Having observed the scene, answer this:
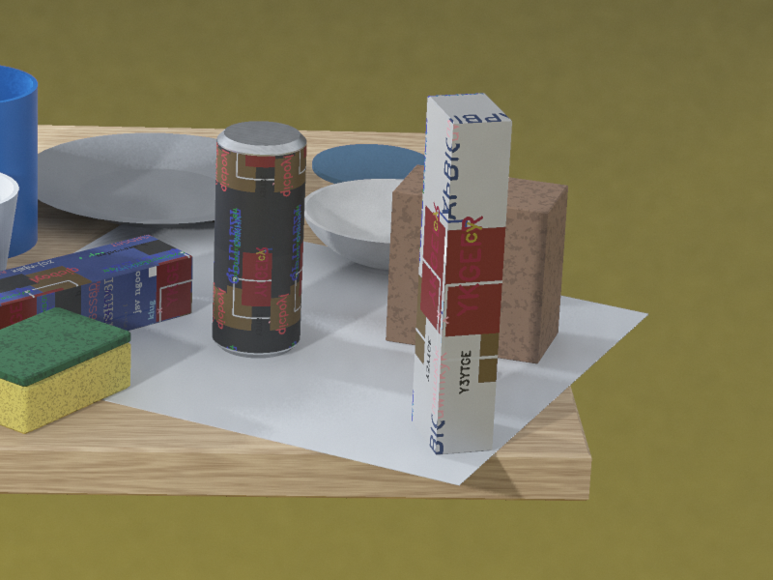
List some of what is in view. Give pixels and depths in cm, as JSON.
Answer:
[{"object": "sponge", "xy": [59, 367], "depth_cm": 171.8}, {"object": "plate", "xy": [132, 179], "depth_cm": 210.0}]

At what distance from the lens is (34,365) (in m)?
1.712

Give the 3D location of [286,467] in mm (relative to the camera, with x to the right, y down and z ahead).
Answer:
(-56, 99, 1710)

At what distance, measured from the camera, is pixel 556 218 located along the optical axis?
1826 mm

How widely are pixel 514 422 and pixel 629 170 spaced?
2.430 metres

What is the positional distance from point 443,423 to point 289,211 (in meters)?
0.177

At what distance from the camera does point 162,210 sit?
6.710 feet

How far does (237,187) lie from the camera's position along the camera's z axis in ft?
5.860

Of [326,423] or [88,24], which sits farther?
[88,24]

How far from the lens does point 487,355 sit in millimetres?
1694

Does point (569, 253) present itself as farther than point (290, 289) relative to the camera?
Yes

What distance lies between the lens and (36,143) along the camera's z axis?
196.5 cm

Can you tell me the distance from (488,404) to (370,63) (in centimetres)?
288.7

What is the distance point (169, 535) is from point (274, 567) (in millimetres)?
125

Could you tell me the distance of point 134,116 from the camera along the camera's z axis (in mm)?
4284

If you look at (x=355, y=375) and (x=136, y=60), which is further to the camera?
(x=136, y=60)

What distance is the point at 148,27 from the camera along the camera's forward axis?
468.4 cm

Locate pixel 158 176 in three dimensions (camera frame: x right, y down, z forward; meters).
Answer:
(-0.157, -0.078, 2.108)
